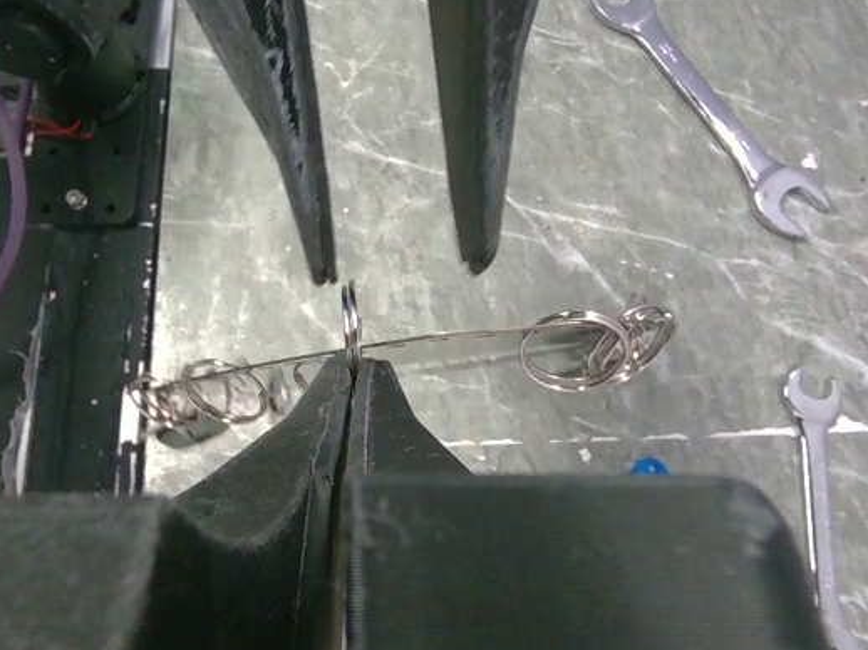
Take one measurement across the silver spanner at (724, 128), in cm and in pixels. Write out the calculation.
Real size ≈ 18.2 cm
Opposite edges: (613, 2), (785, 197)
Size in pixels = √((785 - 613)² + (197 - 2)²) = 260 px
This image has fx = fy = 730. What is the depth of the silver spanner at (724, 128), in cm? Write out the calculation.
Distance from the camera = focal length · real size / size in pixels = 730 · 18.2 / 260 = 51.1 cm
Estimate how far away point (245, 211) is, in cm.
46.6
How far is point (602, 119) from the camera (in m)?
0.496
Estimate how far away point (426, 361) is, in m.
0.439
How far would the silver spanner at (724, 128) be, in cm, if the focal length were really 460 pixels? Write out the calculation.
Distance from the camera = focal length · real size / size in pixels = 460 · 18.2 / 260 = 32.2 cm
